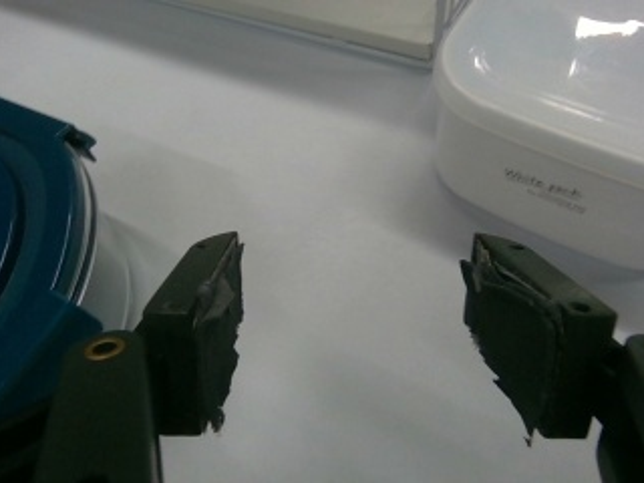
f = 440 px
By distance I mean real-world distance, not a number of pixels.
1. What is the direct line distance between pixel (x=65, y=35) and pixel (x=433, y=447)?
0.350 m
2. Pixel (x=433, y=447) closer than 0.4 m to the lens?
Yes
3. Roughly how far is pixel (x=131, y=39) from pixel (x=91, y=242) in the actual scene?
0.217 m
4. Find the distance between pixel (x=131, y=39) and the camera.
0.295 m
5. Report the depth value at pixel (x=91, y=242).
0.138 m
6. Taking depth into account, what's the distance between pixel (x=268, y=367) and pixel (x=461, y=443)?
0.076 m
